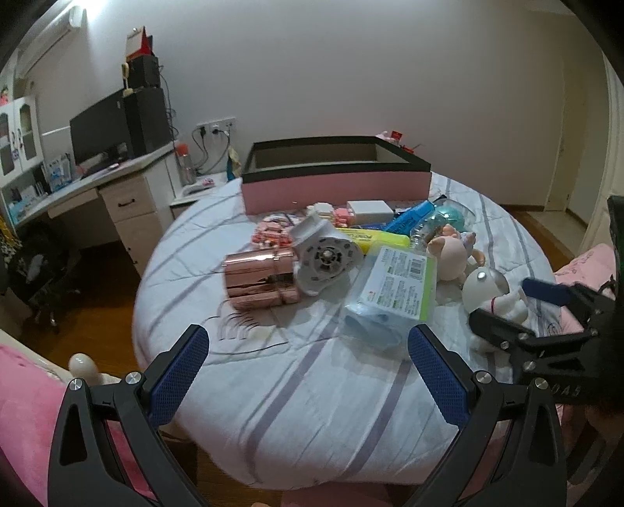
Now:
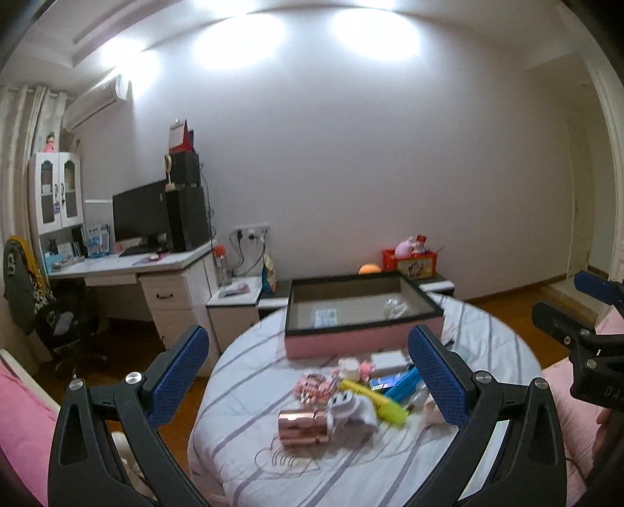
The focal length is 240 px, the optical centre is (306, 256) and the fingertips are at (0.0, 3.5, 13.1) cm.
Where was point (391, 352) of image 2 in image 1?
[372, 201]
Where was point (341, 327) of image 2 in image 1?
[310, 168]
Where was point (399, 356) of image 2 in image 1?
[383, 205]
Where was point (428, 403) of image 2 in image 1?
[433, 243]
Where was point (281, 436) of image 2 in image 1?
[231, 294]
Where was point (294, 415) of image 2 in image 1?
[246, 259]
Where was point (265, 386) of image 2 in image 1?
[216, 242]
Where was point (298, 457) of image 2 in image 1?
[255, 326]
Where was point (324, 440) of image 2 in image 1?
[291, 296]
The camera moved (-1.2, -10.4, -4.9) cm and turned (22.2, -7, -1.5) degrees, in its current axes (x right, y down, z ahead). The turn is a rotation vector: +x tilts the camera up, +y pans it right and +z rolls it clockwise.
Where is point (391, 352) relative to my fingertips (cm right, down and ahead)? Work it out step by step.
Match in image 1: (372, 201)
Lens distortion: too large to triangulate
Depth by eye: about 33.6 cm
Right of the camera: about 13.2 cm
Down from the camera: about 14.9 cm
Offset = (right, down, depth) - fingertips = (13.2, 14.9, 33.6) - (0.0, 3.5, 13.1) = (13.2, 11.4, 20.5) cm
Between the fingers? no
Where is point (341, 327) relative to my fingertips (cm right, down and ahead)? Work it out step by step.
Match in image 1: (310, 168)
Lens distortion: too large to triangulate
Depth by eye: about 36.2 cm
Right of the camera: about 5.5 cm
Down from the camera: about 11.2 cm
Offset = (right, down, depth) - fingertips = (5.5, 11.2, 36.2) - (0.0, 3.5, 13.1) = (5.5, 7.7, 23.1) cm
Between the fingers? no
